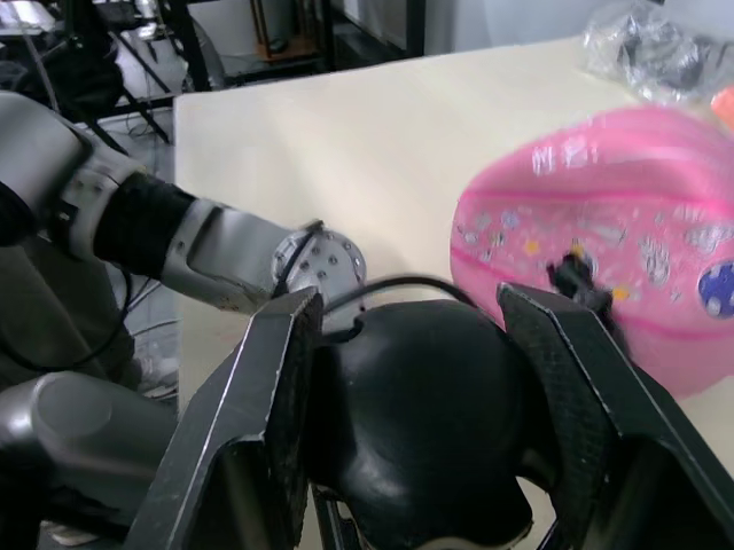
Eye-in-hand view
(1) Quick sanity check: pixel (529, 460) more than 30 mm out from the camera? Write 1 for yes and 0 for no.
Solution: 1
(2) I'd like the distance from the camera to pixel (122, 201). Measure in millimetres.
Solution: That's 255 mm.
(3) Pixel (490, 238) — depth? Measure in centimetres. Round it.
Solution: It's about 27 cm away.
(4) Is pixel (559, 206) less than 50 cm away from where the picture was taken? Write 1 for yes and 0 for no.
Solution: 1
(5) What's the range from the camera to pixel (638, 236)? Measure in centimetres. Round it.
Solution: Maybe 21 cm.
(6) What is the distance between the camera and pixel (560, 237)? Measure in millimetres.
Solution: That's 248 mm.
